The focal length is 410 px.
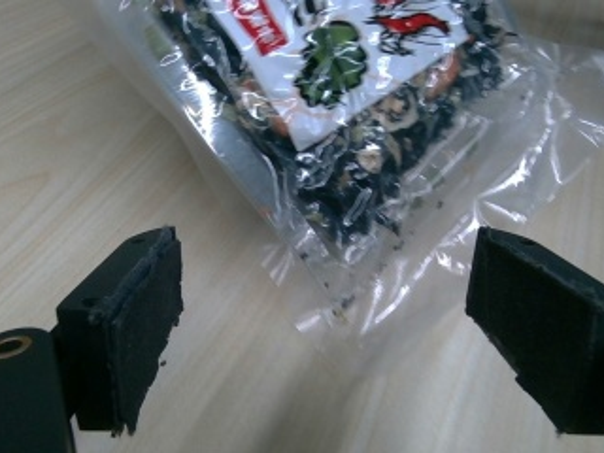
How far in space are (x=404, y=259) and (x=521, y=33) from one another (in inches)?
7.97

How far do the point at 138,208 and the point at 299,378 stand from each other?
0.09 meters

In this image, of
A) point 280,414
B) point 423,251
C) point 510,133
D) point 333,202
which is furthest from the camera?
point 510,133

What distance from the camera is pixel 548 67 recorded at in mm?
273

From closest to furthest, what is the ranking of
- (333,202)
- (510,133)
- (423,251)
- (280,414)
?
(280,414), (333,202), (423,251), (510,133)

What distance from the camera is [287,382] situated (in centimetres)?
13.7

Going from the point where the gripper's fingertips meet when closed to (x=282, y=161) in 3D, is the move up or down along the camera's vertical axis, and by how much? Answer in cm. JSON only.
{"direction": "up", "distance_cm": 3.1}

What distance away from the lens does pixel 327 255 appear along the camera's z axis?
0.16 m

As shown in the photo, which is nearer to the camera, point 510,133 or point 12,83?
point 12,83

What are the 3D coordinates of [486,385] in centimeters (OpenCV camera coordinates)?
(6.5, 5.7, 14.7)

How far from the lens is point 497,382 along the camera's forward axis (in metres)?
0.15

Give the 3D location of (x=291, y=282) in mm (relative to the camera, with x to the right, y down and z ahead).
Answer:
(-4, 21, 158)

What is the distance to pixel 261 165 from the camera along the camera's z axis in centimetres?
14.5

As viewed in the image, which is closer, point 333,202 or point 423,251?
point 333,202

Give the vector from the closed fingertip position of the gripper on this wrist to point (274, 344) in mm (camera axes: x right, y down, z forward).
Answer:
(-16, 34, 29)

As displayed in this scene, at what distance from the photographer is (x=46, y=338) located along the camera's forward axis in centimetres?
6.1

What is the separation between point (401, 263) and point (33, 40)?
0.22 meters

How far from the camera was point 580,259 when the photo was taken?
18.6 centimetres

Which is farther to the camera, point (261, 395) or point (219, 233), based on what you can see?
point (219, 233)

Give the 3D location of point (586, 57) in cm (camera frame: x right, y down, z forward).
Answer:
(19.8, -11.8, 29.0)

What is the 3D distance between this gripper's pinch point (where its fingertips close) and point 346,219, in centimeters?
4.5

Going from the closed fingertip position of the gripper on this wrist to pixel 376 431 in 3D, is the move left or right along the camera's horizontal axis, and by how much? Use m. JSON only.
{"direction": "right", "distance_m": 0.018}

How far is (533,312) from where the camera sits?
79 mm

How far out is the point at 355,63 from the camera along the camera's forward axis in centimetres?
15.5

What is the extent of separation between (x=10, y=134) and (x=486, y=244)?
0.20m

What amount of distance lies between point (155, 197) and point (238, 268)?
4.8 cm

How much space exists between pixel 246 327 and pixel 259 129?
0.230 feet
